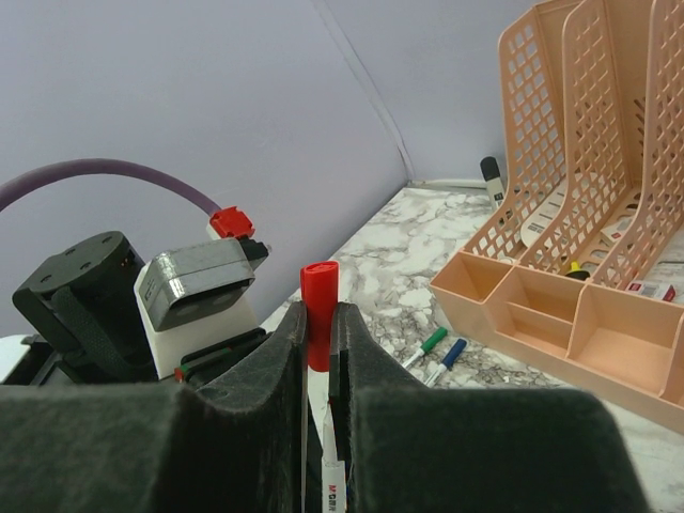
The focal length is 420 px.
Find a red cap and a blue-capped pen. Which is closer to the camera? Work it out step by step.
Red cap: pixel (319, 277), depth ≈ 13.5 cm
Blue-capped pen: pixel (460, 346), depth ≈ 51.8 cm
Comparison: 13.5 < 51.8
Closer: red cap
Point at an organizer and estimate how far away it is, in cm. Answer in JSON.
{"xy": [592, 68], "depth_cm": 46.6}
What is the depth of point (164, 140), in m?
0.68
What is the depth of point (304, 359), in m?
0.11
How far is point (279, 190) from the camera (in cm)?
80.3
